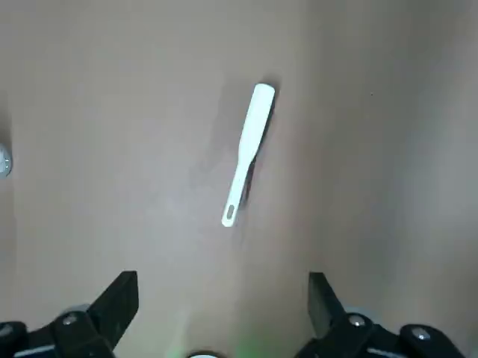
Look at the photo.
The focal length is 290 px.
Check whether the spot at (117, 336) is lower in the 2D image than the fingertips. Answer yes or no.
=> yes
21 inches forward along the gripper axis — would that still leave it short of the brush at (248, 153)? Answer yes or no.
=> no
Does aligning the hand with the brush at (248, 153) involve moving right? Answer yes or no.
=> yes
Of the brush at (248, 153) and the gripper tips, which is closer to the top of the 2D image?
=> the brush at (248, 153)
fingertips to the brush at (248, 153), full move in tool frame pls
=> right: 0.7 inches; up: 2.2 inches; forward: 16.5 inches
